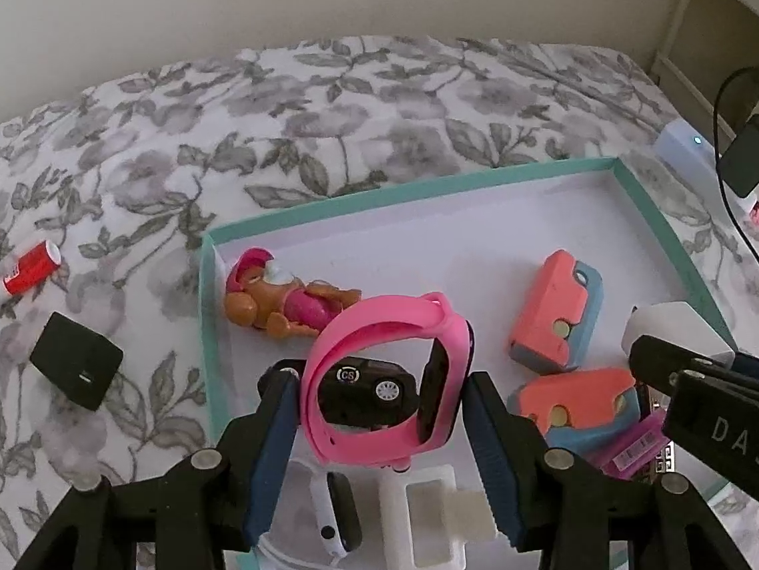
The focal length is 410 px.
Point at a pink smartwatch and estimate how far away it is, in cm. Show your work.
Location: (387, 317)
Endpoints: (304, 371), (462, 384)
Apparent size = sqrt((462 - 304)^2 + (384 - 371)^2) = 159 px
Real size: about 4.5 cm
Depth = focal length * real size / apparent size = 410 * 4.5 / 159 = 11.6 cm
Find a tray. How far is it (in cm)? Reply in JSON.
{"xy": [473, 238], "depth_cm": 24.7}
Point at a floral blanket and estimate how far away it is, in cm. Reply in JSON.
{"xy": [187, 166], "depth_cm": 28.5}
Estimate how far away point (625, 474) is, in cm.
15.3
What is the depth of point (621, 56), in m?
0.41
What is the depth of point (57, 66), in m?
0.35
